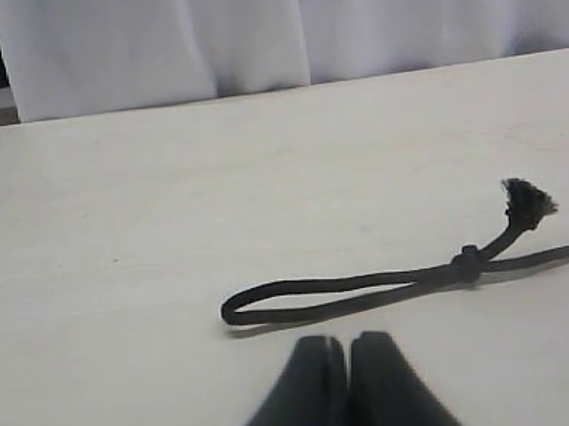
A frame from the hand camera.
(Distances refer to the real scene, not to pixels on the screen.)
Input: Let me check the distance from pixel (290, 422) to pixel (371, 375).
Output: 0.6 inches
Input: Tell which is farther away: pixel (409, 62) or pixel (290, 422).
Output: pixel (409, 62)
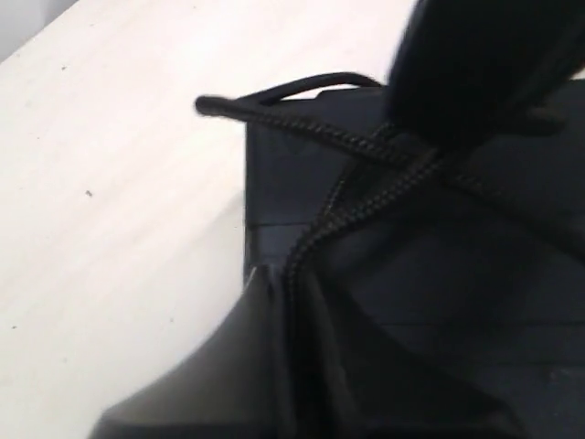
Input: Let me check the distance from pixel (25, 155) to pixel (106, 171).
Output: 2.2 inches
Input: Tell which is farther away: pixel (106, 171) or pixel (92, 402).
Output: pixel (106, 171)
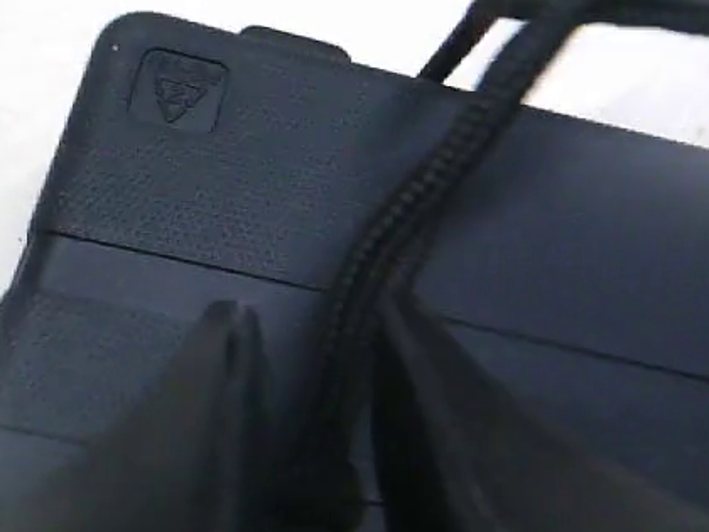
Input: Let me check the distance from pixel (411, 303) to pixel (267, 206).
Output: 1.1 inches
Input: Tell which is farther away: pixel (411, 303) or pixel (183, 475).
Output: pixel (411, 303)
